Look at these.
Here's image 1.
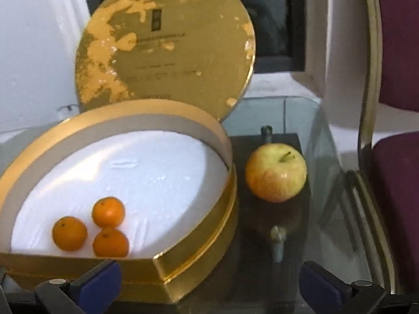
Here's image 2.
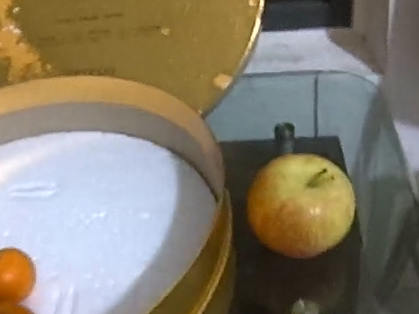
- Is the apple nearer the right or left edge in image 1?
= right
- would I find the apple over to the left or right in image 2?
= right
